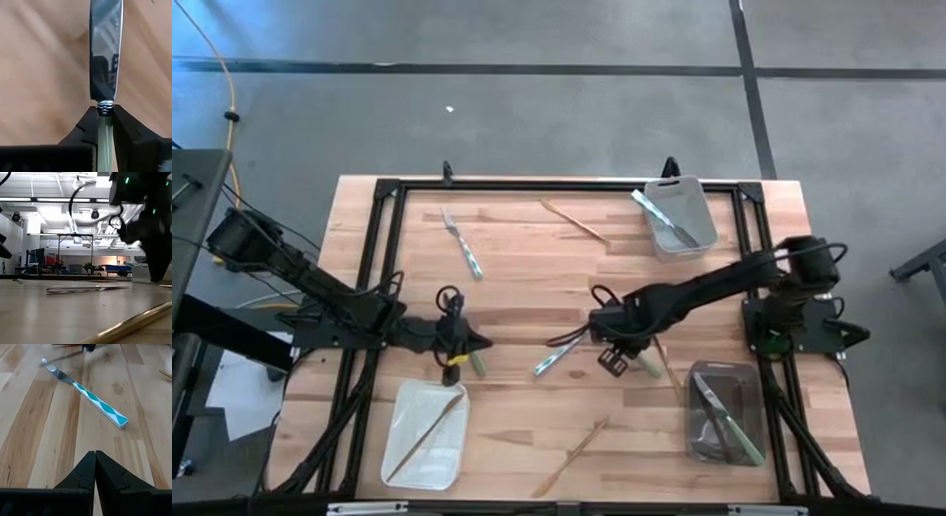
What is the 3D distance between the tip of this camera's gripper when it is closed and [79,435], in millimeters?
95

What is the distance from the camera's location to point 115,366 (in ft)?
1.076

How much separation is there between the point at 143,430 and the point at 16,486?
0.563 ft

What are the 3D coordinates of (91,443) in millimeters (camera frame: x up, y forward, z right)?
(-18, 195, 6)

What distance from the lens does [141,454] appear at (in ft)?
0.624

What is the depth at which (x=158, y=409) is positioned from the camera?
247 mm

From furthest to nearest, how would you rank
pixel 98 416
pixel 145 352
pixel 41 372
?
1. pixel 145 352
2. pixel 41 372
3. pixel 98 416

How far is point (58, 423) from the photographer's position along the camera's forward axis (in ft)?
0.700

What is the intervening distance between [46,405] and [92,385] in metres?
0.093

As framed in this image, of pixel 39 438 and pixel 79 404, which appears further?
pixel 79 404

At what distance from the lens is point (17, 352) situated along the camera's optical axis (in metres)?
0.340

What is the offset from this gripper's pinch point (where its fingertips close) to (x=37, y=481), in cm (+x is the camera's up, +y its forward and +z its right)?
(-3.4, 4.9, -5.8)

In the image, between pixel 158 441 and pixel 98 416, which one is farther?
pixel 98 416

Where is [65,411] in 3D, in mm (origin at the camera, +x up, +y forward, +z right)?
(28, 230, -30)

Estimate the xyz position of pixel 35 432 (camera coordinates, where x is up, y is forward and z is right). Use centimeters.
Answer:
(-0.3, 20.0, -6.6)

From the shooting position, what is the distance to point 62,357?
33.7 cm

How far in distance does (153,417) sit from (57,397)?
0.498 feet

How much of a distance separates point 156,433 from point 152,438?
0.039 ft

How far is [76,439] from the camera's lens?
0.198 meters

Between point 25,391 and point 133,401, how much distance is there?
17.9cm

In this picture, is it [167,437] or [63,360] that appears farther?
[63,360]

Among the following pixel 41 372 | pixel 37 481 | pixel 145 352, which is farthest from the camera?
pixel 145 352

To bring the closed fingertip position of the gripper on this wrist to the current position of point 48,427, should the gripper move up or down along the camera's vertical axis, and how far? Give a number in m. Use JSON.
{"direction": "up", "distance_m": 0.024}

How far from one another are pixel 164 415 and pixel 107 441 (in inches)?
4.27

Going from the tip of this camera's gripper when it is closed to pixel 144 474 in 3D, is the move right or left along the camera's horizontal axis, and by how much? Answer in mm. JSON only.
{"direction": "right", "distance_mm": 57}

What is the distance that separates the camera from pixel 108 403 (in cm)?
24.7

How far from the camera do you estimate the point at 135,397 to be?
10.33 inches
